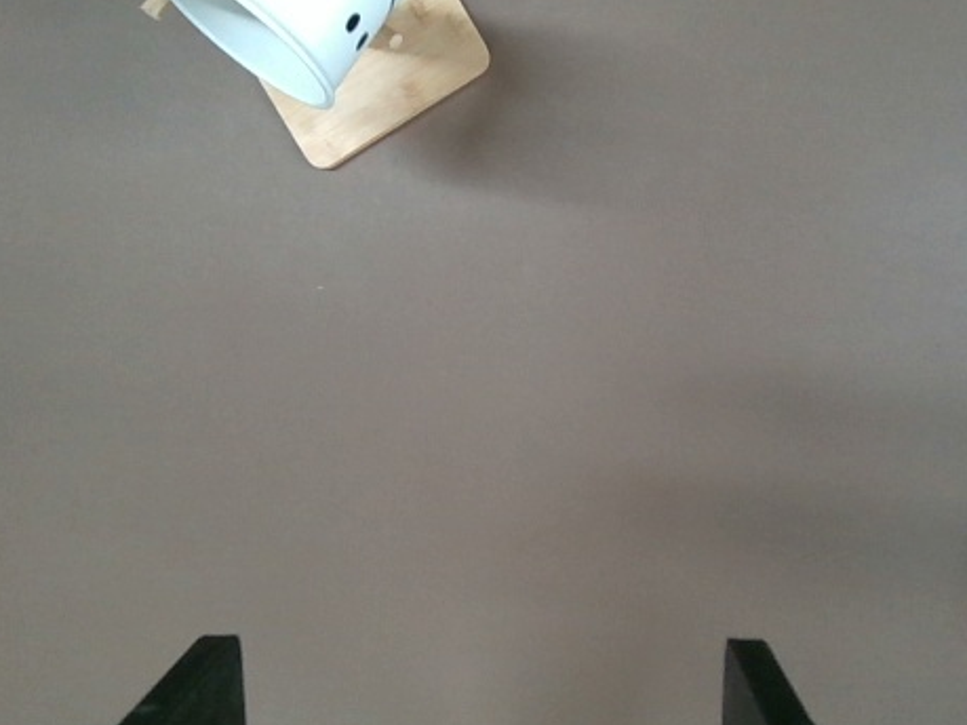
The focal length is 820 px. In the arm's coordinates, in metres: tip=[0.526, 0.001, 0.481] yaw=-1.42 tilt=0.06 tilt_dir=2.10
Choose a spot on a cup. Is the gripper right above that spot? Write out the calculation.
Cup: pixel (291, 5)
Where the gripper would land: (559, 383)
Gap right in the image ~ -0.100 m
Gap up in the image ~ 0.195 m
Image right, in the arm's axes = (cos(yaw), sin(yaw)) = (cos(-1.42), sin(-1.42)) = (0.150, -0.989)
Image up, in the arm's axes = (-sin(yaw), cos(yaw)) = (0.989, 0.150)
Move = gap right * image right + gap up * image up = -0.100 * (0.150, -0.989) + 0.195 * (0.989, 0.150) = (0.178, 0.128) m
New position = tip + move = (0.526, 0.001) + (0.178, 0.128) = (0.704, 0.129) m
Length of the move = sqrt(0.178**2 + 0.128**2) = 0.219 m
Lined up (within 0.02 m)? 0.219 >= 0.02, so no
